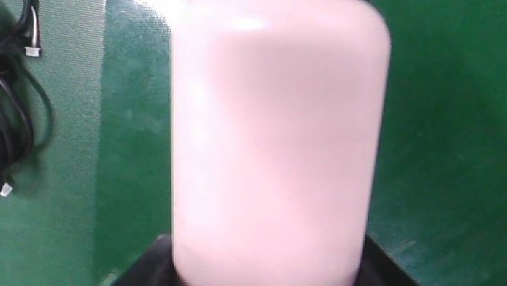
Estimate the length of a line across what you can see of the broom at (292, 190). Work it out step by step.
Real size ≈ 3.9 cm
Edges: (172, 190), (370, 190)
Apparent size = 370 − 172 = 198 px
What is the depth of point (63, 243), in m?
0.28
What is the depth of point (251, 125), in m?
0.08
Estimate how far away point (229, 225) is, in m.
0.09
